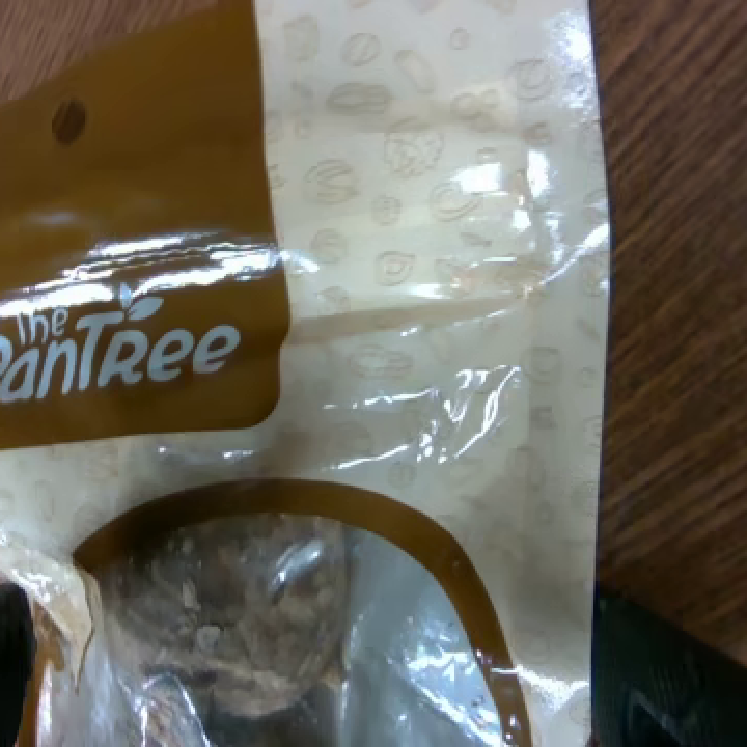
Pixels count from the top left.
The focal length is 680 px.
> Teleop question: on the wrist feed, do I drive up or down to aim at the packet at pixel (218, 366)?
(a) up
(b) down
(a) up
